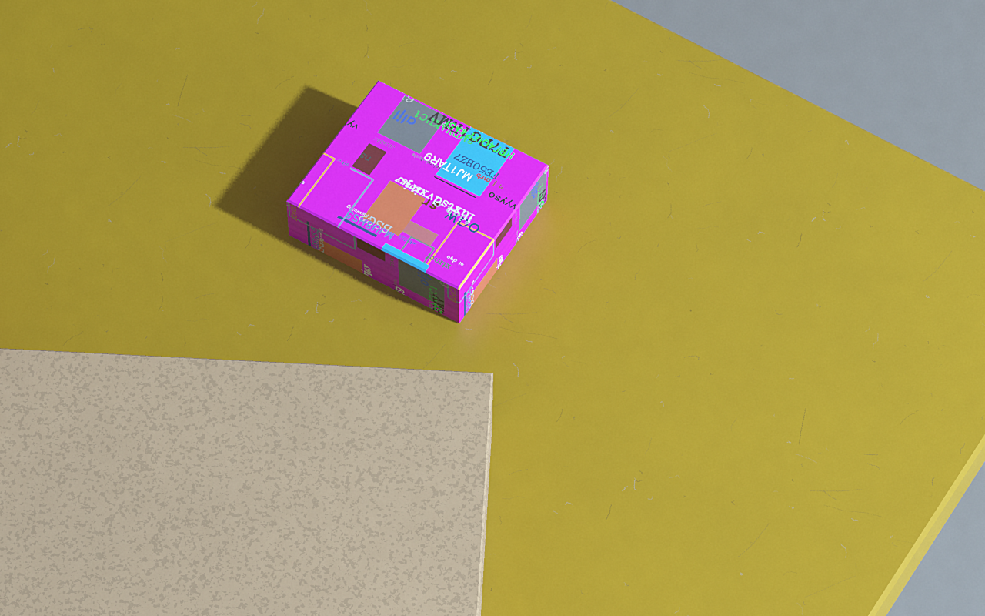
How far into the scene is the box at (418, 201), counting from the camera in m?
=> 1.4m
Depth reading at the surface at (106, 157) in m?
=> 1.5m
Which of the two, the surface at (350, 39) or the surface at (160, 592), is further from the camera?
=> The surface at (350, 39)
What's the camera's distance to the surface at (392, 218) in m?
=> 1.4m
